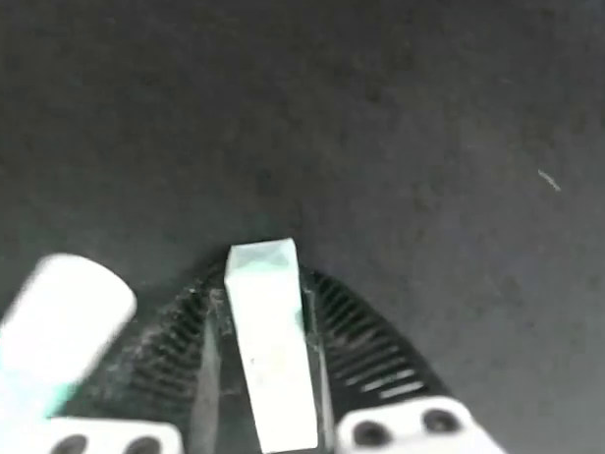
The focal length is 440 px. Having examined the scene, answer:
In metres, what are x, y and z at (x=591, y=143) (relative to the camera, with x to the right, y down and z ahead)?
(0.097, -0.028, 0.151)

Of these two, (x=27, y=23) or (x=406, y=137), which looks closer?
(x=27, y=23)

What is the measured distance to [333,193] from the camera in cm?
12.8

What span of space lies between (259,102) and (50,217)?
0.191 ft

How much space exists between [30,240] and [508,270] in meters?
0.152

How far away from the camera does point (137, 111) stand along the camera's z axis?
104 mm

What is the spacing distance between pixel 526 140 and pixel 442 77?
0.039 m

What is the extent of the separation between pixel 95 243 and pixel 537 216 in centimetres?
14.2

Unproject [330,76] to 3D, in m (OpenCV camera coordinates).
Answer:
(0.007, -0.039, 0.114)

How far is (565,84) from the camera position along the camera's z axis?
0.452 ft

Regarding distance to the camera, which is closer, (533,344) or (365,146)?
(365,146)

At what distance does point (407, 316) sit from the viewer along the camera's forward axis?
0.518 ft

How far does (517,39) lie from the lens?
0.126m

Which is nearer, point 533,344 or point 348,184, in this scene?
point 348,184

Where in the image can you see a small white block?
[272,356]

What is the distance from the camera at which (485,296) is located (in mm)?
166

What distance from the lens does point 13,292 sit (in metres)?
0.112

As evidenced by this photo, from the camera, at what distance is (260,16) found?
10.3 centimetres
